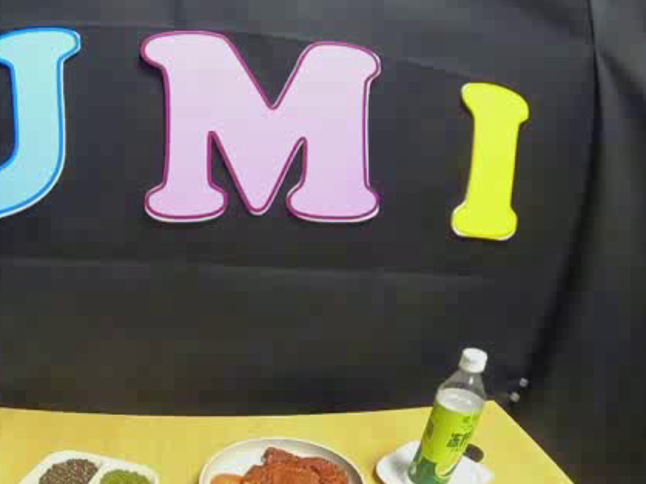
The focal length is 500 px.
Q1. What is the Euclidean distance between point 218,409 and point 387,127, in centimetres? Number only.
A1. 60.8

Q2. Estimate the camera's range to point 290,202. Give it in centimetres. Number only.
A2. 77.7

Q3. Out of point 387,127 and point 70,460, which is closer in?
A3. point 70,460

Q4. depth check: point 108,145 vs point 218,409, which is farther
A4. point 218,409

